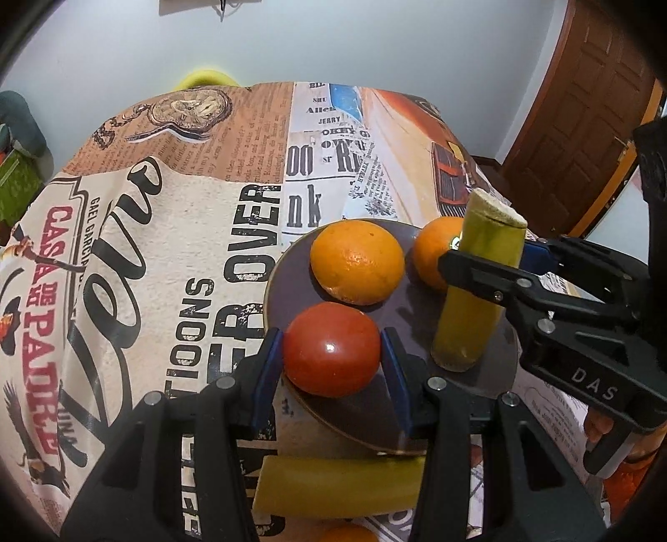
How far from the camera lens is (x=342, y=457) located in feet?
0.385

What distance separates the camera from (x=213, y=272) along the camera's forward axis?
0.182 m

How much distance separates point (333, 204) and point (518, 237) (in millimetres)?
180

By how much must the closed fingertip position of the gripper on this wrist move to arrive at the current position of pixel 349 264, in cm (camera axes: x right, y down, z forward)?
(1.0, -3.7, 2.4)

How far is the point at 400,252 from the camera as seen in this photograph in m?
0.170

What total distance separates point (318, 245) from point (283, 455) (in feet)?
0.427

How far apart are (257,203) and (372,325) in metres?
0.173

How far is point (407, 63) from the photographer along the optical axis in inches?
36.79

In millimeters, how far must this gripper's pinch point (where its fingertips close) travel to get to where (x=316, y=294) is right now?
43

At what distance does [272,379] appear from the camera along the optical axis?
90 millimetres

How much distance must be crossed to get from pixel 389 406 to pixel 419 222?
0.595ft

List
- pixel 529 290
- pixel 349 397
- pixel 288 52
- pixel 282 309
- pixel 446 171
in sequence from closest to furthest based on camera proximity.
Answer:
pixel 529 290 < pixel 349 397 < pixel 282 309 < pixel 446 171 < pixel 288 52

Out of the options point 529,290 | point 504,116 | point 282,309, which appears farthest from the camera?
point 504,116

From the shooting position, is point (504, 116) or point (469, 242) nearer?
point (469, 242)

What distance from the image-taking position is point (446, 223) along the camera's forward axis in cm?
18.1

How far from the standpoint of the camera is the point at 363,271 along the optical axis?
0.506 ft

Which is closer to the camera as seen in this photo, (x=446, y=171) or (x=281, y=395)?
(x=281, y=395)

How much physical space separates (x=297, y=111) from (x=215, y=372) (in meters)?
0.355

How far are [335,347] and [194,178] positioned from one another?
0.230 meters

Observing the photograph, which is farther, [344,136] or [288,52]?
[288,52]

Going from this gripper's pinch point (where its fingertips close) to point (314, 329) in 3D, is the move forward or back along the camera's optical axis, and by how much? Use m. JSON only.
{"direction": "back", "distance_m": 0.024}

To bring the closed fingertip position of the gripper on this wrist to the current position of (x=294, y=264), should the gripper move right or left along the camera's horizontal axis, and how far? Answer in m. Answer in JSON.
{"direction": "left", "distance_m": 0.027}

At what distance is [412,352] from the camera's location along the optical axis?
0.537 feet

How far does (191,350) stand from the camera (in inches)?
5.49

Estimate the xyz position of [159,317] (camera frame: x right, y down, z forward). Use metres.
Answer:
(-0.124, 0.034, 0.149)

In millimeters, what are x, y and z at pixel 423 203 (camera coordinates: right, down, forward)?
(99, -72, 265)

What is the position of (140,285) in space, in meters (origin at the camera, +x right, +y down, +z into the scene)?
(-0.150, 0.013, 0.157)
